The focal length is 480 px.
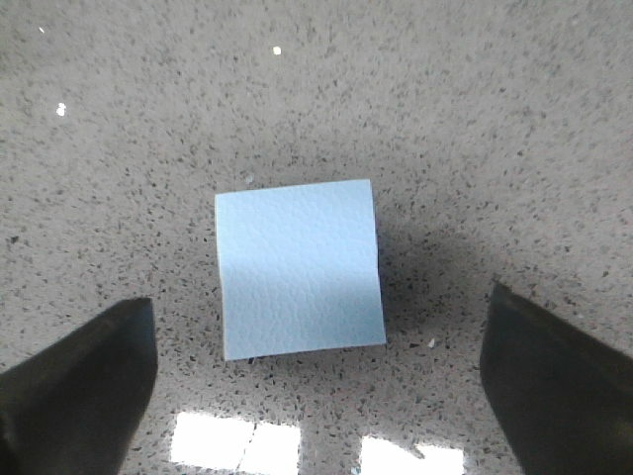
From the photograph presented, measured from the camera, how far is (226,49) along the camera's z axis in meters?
0.27

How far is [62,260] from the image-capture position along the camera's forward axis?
0.788ft

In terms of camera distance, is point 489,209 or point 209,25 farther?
point 209,25

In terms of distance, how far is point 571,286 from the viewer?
9.13 inches

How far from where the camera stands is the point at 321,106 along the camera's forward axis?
0.26 m

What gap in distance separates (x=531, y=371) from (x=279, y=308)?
0.10 m

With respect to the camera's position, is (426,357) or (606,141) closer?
(426,357)

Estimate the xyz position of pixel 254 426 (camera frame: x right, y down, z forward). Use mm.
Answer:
(-28, 95, 221)

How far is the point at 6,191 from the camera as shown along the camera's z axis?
0.818 feet

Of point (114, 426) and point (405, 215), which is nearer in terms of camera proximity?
point (114, 426)

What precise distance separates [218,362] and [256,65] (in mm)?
154

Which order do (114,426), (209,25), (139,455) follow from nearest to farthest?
1. (114,426)
2. (139,455)
3. (209,25)

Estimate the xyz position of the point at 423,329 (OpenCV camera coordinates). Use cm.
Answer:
(5.0, 5.3, 22.9)

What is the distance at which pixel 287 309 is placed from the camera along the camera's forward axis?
172mm

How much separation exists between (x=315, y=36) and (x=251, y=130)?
64 mm

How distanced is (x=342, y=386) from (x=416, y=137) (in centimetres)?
12.9

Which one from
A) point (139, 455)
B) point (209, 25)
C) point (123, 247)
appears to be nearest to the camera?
point (139, 455)

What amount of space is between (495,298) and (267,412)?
0.510ft

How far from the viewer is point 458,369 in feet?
0.74

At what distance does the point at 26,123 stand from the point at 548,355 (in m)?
0.27

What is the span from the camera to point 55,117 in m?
0.26

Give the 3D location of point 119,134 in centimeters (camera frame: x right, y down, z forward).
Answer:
(-10.4, -4.3, 25.5)

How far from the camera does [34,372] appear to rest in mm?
68
